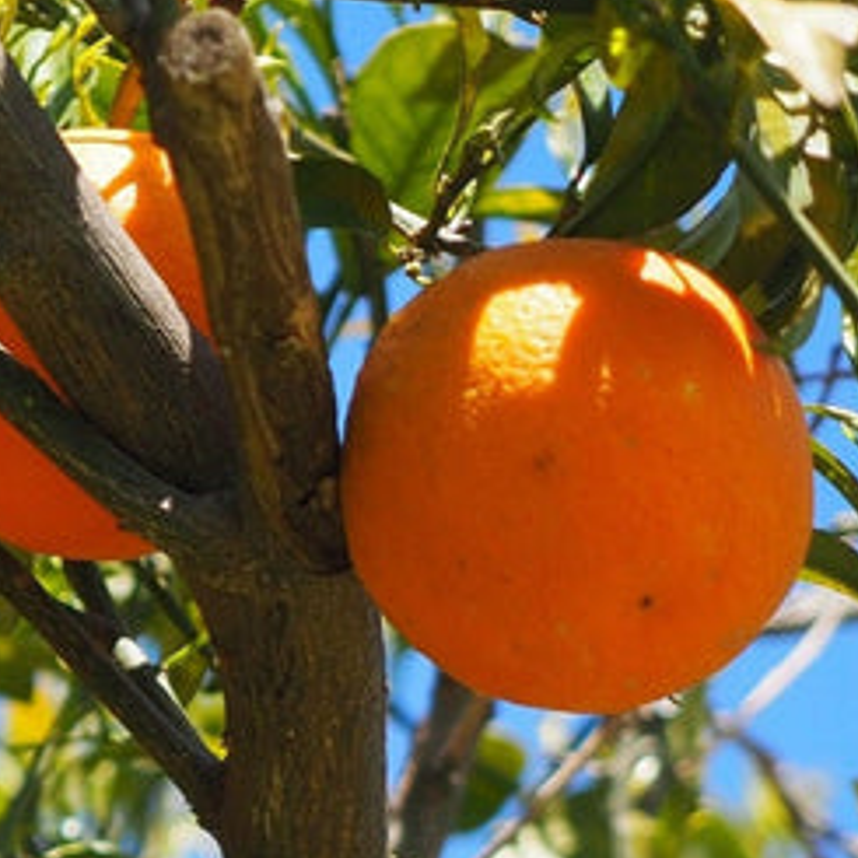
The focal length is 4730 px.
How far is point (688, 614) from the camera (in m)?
0.706
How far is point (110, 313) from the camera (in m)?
0.721
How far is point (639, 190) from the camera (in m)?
0.749
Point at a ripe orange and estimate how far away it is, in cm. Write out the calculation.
Pixel: (576, 474)
Edges: (429, 288), (726, 663)
Size in the image = sqrt((726 - 429)^2 + (663 - 288)^2) = 478 px
Actual size: about 7.1 cm
Distance = focal length * actual size / size in the image = 4730 * 7.1 / 478 = 70.3 cm
